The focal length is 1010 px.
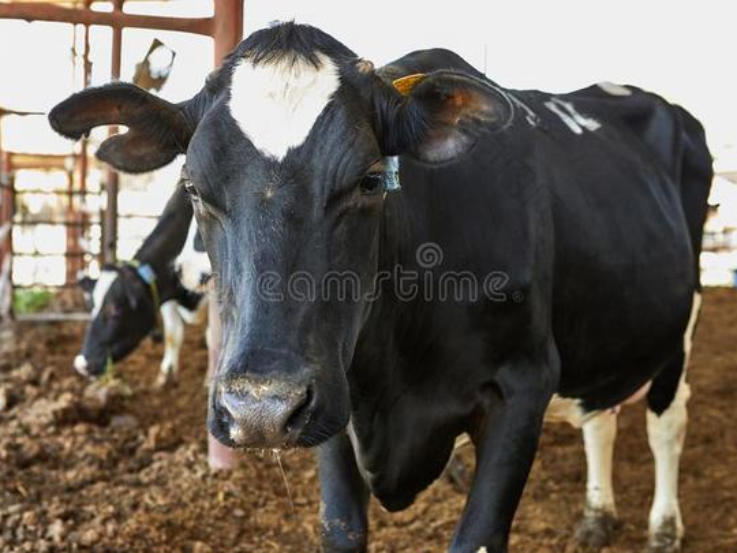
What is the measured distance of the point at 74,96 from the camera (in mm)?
2590

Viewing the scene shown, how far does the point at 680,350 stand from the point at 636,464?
1.15 metres

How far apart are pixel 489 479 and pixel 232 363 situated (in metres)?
1.03

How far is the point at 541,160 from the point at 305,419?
1.64 m

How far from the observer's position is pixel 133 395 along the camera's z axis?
7067 millimetres

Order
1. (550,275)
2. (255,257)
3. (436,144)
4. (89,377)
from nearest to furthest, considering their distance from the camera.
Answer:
(255,257), (436,144), (550,275), (89,377)

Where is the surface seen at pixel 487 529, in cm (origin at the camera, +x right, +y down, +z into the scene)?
(32, 68, 273)

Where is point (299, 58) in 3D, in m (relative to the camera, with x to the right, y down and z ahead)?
(-0.17, -0.52, 2.43)

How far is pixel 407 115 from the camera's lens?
8.37 ft

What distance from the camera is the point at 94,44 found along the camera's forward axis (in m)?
12.1

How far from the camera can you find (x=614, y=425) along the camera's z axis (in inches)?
191

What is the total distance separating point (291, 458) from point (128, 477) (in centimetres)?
87

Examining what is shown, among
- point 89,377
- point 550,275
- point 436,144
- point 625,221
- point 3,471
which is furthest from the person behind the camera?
point 89,377

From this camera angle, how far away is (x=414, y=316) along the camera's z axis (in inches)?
114

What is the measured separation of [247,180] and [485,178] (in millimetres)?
1006

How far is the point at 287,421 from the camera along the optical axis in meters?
2.01

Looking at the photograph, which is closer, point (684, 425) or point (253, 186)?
point (253, 186)

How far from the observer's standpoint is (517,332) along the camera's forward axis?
115 inches

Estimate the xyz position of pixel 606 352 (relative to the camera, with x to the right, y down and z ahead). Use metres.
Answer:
(0.86, 0.28, 3.66)

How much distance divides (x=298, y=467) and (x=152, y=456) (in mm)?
752

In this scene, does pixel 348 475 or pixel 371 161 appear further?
pixel 348 475

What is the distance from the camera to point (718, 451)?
5745 mm

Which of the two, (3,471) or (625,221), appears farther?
(3,471)
